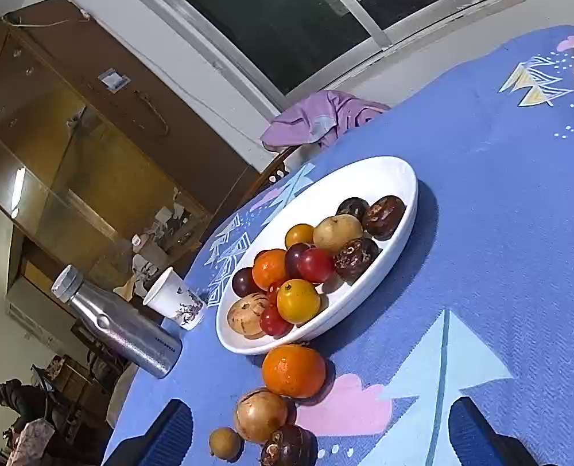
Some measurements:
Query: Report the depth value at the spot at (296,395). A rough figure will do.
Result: Roughly 23 cm from the viewpoint.
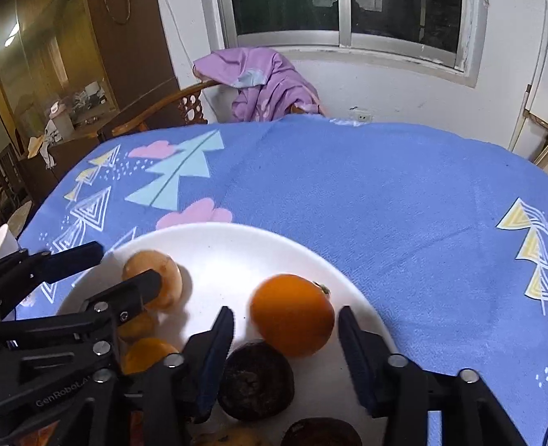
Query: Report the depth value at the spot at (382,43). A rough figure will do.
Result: Roughly 83 cm from the viewpoint.
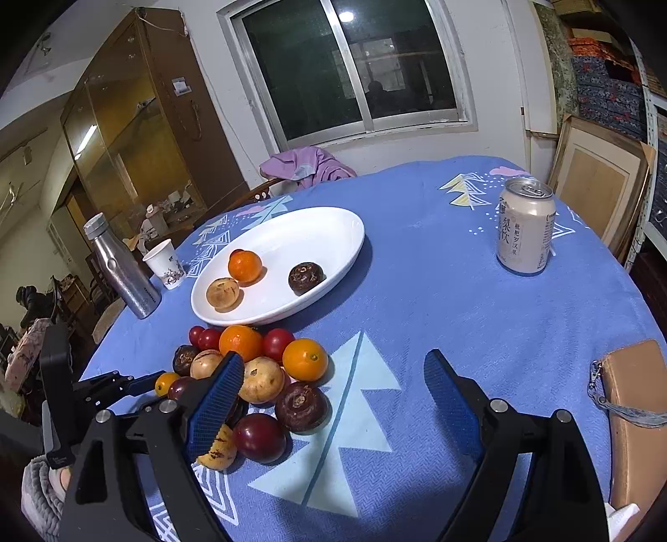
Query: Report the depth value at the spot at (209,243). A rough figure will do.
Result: Roughly 54 cm from the viewpoint.
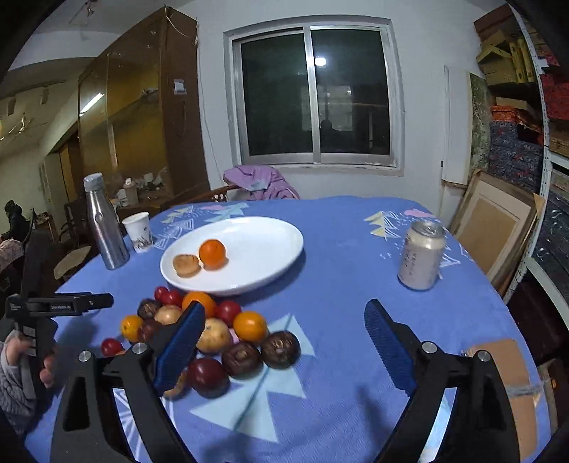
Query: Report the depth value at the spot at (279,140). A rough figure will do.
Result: Roughly 147 cm from the viewpoint.
